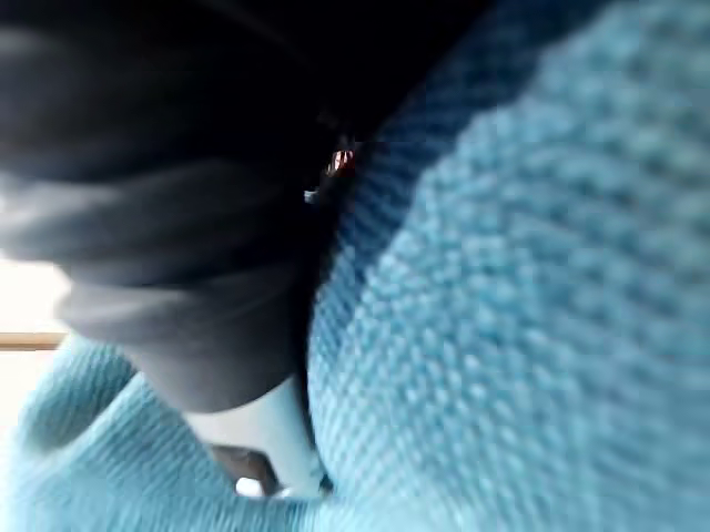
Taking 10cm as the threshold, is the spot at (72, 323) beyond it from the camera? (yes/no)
no
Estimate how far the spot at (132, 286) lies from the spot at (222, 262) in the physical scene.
2cm
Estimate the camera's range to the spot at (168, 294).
7cm
